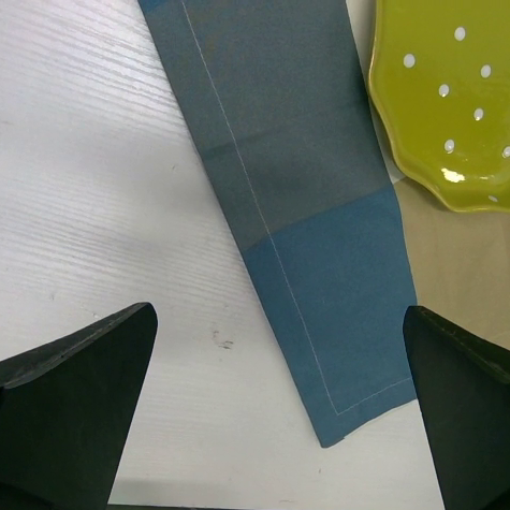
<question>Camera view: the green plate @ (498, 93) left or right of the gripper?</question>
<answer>From what I can see, right.</answer>
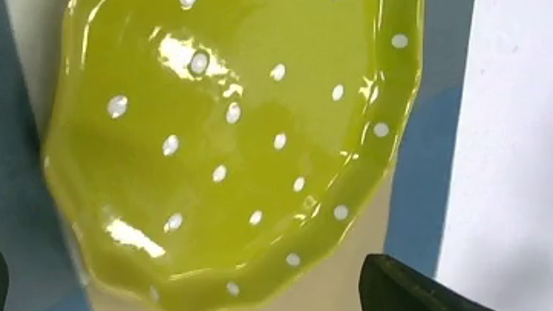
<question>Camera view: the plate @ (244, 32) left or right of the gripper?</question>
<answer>From what I can see, right.</answer>
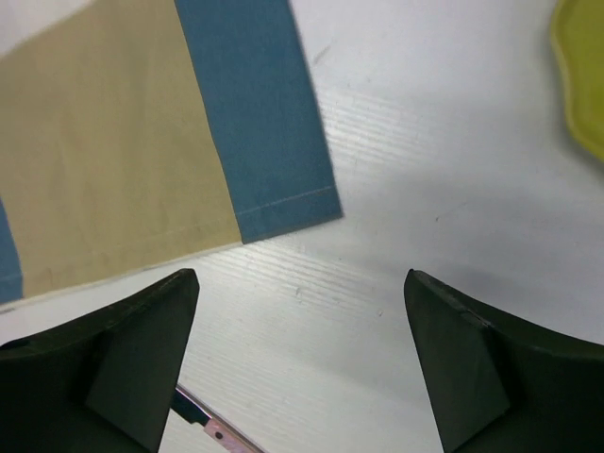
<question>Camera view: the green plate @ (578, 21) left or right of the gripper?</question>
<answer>From what I can see, right.</answer>
